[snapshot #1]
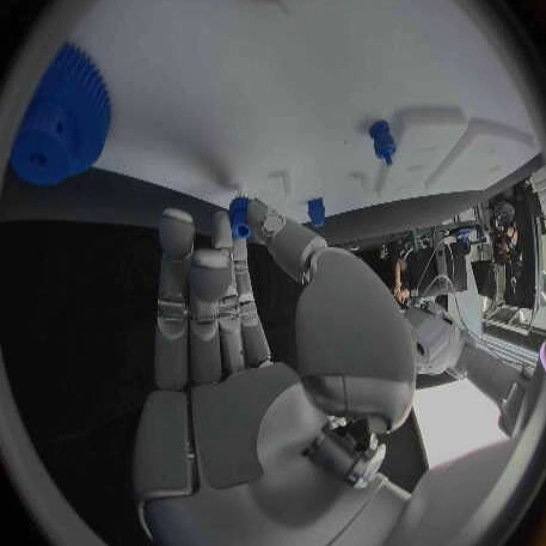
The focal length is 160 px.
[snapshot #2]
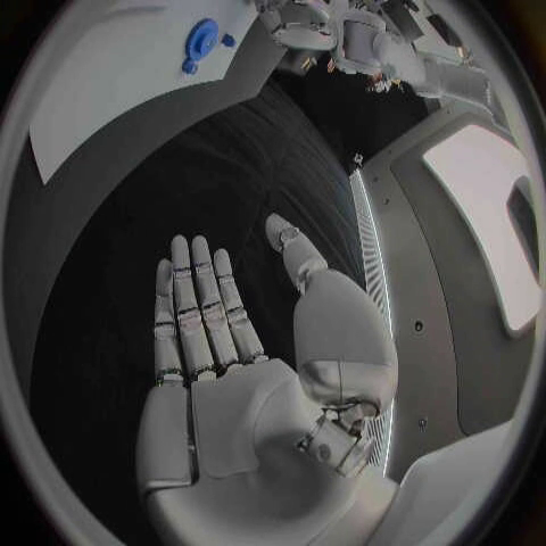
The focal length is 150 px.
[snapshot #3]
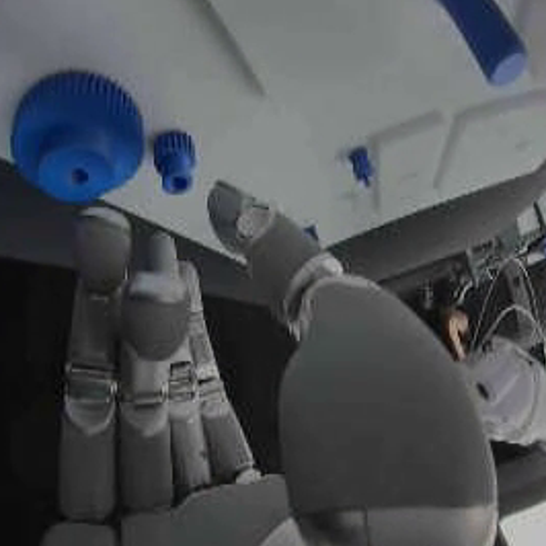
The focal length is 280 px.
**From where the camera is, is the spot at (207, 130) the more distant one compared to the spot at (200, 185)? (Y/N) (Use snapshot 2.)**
Y

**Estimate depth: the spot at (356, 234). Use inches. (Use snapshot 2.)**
64.8

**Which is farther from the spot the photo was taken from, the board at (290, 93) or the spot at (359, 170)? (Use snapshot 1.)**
spot at (359, 170)

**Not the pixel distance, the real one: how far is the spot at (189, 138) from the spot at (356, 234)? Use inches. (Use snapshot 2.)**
70.9

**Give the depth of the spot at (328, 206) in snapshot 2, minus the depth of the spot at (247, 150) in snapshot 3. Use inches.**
46.6

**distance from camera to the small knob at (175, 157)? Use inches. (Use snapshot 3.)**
5.0

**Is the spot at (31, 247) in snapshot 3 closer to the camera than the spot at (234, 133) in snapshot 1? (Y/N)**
N

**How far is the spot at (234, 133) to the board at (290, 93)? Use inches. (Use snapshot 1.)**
1.4

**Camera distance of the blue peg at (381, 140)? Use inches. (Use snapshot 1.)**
2.7

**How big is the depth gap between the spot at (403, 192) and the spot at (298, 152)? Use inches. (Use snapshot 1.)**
2.3

